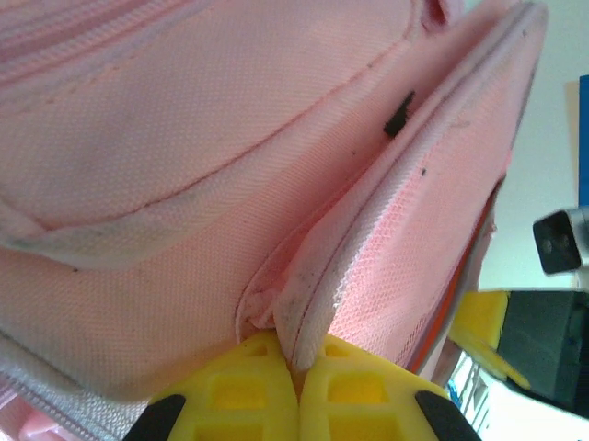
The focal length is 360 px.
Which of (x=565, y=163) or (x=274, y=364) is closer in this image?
(x=274, y=364)

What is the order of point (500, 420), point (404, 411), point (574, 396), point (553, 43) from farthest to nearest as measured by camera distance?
point (500, 420)
point (553, 43)
point (574, 396)
point (404, 411)

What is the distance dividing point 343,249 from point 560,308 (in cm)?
17.9

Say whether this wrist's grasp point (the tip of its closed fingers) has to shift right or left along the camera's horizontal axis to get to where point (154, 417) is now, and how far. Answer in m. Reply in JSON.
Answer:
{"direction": "left", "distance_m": 0.024}

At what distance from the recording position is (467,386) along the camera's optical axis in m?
0.547

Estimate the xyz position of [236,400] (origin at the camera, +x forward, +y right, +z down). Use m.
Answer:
(0.070, -0.011, 0.035)

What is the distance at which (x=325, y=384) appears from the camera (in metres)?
0.067

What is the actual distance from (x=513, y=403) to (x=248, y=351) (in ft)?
2.385

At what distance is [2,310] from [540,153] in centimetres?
62.9

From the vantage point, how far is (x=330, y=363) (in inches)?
2.94

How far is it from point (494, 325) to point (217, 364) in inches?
6.86

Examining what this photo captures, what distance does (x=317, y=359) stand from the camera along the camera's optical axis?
0.249ft

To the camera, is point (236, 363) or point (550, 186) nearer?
point (236, 363)

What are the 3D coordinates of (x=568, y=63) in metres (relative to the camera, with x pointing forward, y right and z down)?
(0.488, 0.372, -0.211)

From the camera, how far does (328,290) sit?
0.250 ft

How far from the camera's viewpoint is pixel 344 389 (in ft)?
0.233

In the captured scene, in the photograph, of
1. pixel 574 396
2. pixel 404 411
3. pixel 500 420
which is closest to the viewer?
pixel 404 411

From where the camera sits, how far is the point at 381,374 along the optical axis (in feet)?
0.230

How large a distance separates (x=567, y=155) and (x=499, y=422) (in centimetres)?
47.4

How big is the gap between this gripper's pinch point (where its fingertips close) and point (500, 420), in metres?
0.733

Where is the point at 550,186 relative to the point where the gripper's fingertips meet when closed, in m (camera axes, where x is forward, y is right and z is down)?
(0.432, 0.373, -0.081)

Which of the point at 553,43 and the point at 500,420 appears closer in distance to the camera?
the point at 553,43

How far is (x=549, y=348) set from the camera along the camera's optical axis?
18.9cm

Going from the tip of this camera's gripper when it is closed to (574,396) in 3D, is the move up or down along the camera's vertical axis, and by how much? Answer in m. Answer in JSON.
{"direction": "down", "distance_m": 0.056}

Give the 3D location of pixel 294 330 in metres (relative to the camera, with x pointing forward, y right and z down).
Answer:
(0.076, 0.000, 0.024)

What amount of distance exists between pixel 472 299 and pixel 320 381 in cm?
16.8

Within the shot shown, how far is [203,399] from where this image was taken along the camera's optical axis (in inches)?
2.48
